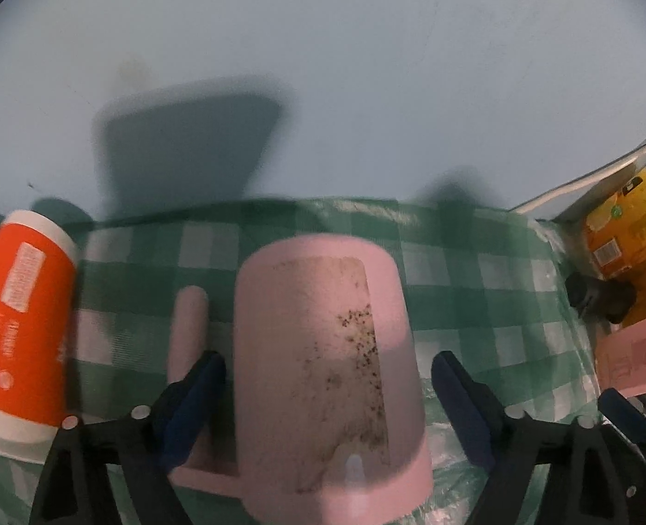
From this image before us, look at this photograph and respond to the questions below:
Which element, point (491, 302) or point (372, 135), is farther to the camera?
point (491, 302)

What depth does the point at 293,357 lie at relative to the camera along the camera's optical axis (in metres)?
0.078

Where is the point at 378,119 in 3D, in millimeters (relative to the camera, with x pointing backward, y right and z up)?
(-126, 27, 71)

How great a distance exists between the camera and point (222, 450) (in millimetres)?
105

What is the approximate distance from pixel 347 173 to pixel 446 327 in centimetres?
11.4

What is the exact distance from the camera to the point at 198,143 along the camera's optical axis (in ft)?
0.393

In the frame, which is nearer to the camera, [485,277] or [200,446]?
[200,446]

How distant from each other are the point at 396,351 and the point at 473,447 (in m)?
0.041

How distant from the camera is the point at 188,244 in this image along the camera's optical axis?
0.499ft

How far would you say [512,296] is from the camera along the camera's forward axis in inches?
7.52

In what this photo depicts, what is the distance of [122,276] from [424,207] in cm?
20.7

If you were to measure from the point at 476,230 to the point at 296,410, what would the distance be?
0.656 ft

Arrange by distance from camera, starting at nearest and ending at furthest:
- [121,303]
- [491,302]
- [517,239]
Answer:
[121,303]
[491,302]
[517,239]

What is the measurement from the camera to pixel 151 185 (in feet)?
0.445

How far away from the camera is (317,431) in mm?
67

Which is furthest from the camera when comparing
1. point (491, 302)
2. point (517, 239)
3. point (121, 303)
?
point (517, 239)

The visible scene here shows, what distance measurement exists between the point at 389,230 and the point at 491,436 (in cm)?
14.6

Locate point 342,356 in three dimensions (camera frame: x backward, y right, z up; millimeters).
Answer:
(-77, 5, -26)

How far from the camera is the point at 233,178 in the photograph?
0.150 meters

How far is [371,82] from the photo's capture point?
0.346 ft

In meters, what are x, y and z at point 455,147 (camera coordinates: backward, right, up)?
(-0.149, 0.080, 0.071)

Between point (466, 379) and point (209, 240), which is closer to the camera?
point (466, 379)

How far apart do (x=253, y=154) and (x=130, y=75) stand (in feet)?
0.252
